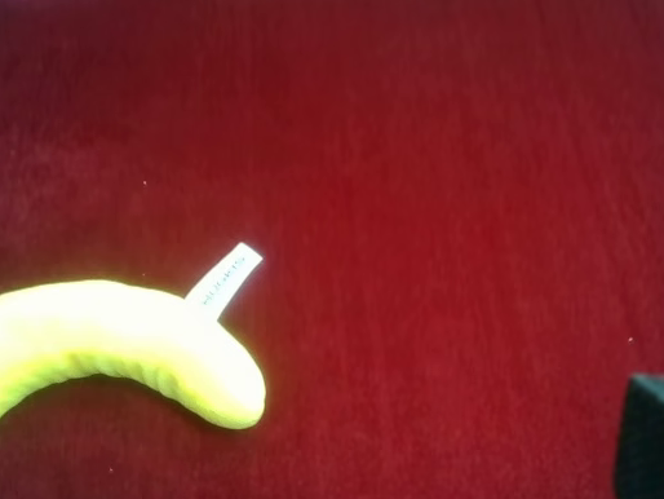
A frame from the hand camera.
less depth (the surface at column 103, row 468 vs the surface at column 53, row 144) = the surface at column 103, row 468
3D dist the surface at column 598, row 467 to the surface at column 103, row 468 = 226 mm
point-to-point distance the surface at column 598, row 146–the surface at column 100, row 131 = 298 mm
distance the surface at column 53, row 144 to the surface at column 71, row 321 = 171 mm
